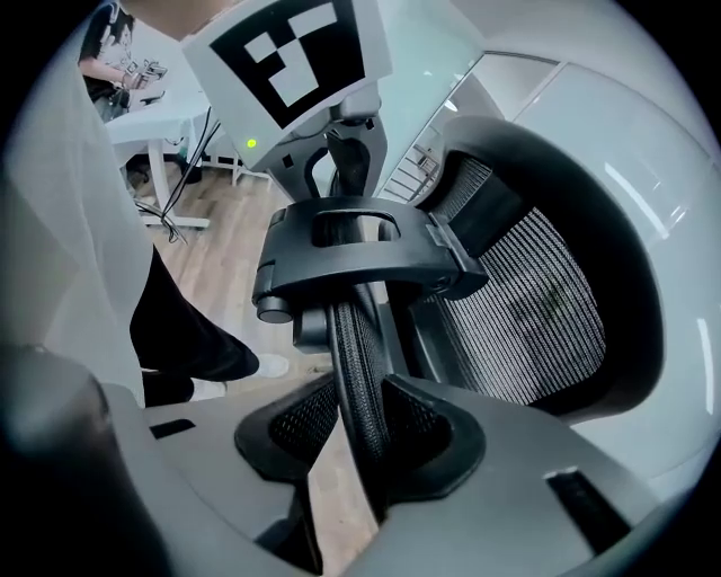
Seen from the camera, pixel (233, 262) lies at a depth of 0.86 meters.
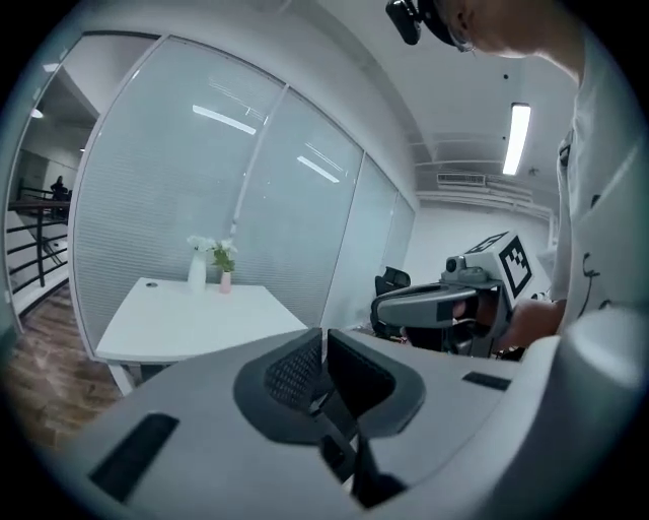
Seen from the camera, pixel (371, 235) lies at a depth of 1.95 meters.
